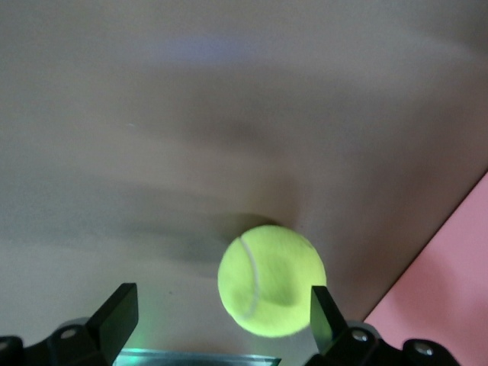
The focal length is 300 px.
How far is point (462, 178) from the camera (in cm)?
19.2
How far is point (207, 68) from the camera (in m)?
0.136
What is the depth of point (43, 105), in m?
0.137
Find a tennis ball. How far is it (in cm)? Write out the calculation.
Position in the image: (270, 268)
Opposite edges: (248, 331), (291, 230)
Size in the image = √((291 - 248)² + (331 - 230)²) = 110 px
Actual size ≈ 6.5 cm
Depth = focal length · actual size / size in the image = 300 · 6.5 / 110 = 17.7 cm
